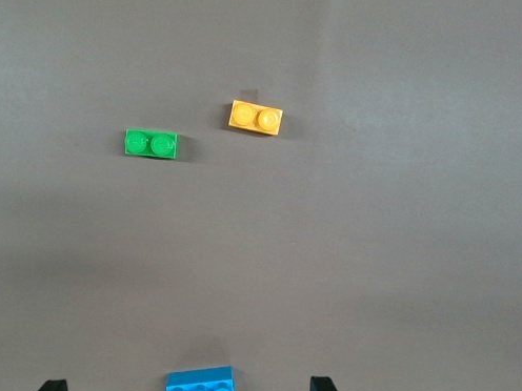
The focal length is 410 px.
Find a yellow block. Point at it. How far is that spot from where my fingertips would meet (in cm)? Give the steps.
Where the fingertips would meet: pixel (191, 385), depth ≈ 16.4 cm
Yellow block: pixel (247, 116), depth ≈ 49.3 cm
Forward = object depth - fingertip depth = 49.3 - 16.4 = 32.9 cm
Right of the fingertips ≈ 4.8 cm
Down from the fingertips ≈ -20.2 cm
Distance = sqrt(forward^2 + right^2 + down^2) = sqrt(32.9^2 + 4.8^2 + (-20.2)^2) = 38.9 cm
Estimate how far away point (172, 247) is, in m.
0.570
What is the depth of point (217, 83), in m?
0.528
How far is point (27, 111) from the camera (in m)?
0.534
